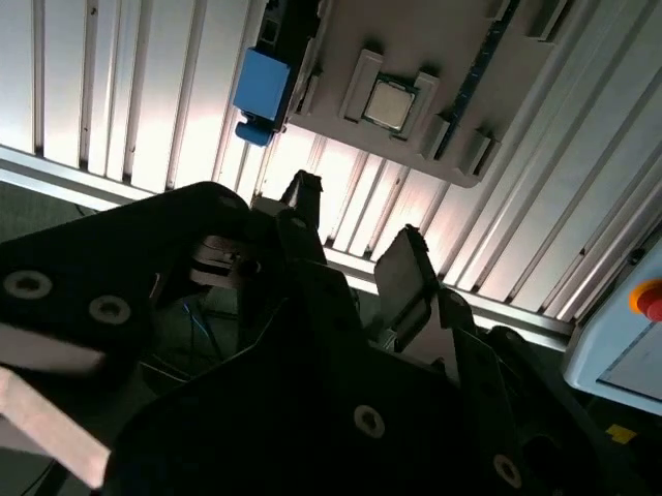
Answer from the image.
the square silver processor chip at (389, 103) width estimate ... 3.2 cm
